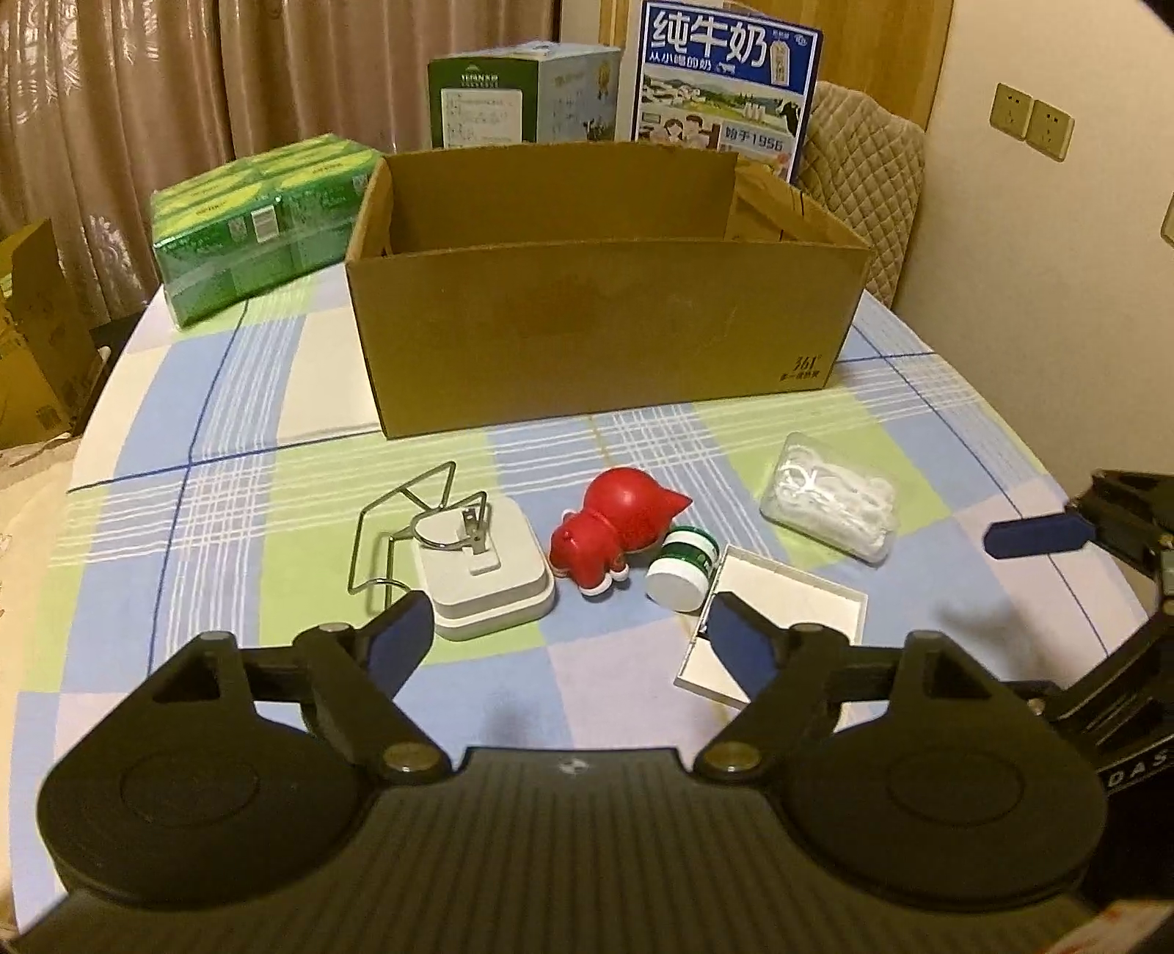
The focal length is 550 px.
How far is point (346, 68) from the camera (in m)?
1.06
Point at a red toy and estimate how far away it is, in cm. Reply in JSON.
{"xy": [629, 511], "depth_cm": 26.8}
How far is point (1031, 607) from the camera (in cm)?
26.4
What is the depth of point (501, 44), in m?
1.16
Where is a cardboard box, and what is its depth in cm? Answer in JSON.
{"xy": [519, 282], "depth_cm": 28.1}
